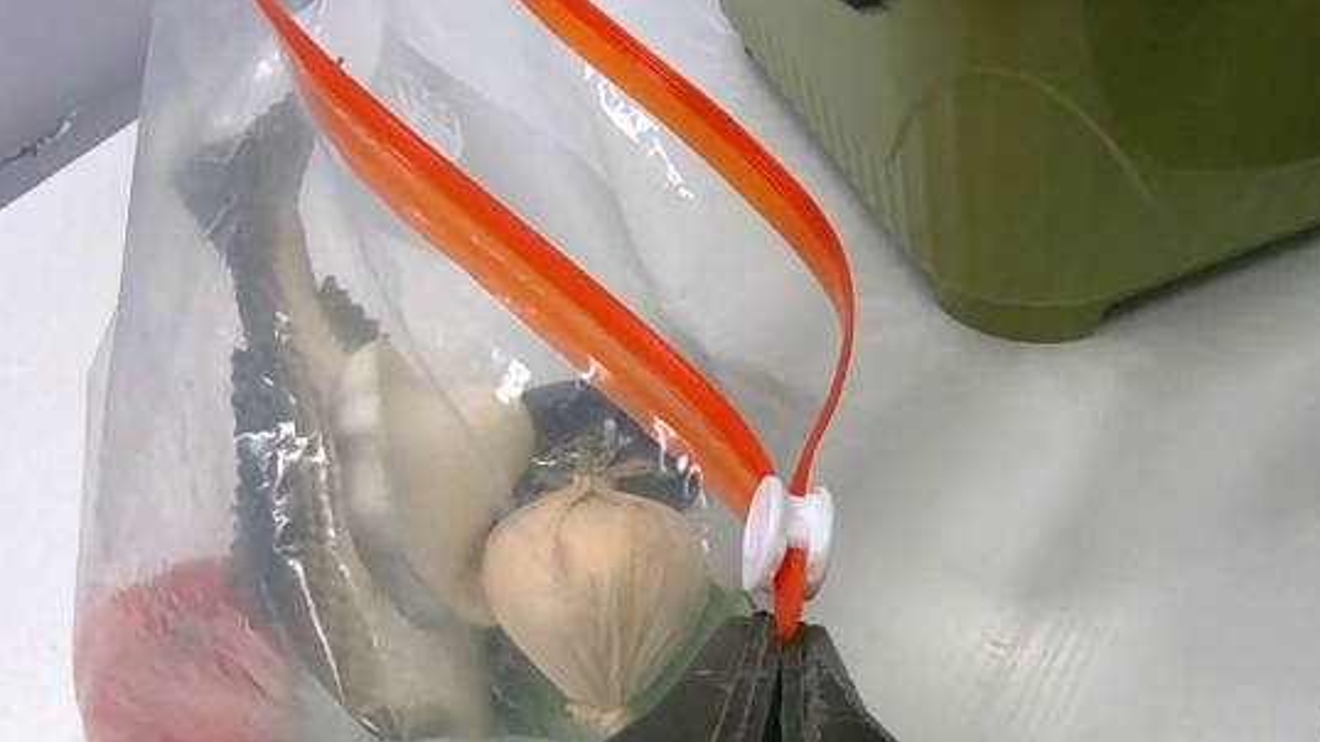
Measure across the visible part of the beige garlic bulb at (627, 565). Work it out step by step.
Physical size ≈ 3.8 cm
Edges: (524, 655), (683, 517)
Size in the image = √((683 - 524)² + (655 - 517)²) = 211 px
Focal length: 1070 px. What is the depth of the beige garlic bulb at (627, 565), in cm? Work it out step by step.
Depth = focal length · physical size / size in the image = 1070 · 3.8 / 211 = 19.3 cm
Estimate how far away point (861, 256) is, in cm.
48.0
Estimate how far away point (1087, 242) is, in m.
0.386
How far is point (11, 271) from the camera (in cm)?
54.4
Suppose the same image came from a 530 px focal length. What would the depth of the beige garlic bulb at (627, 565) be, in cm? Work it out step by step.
Depth = focal length · physical size / size in the image = 530 · 3.8 / 211 = 9.5 cm
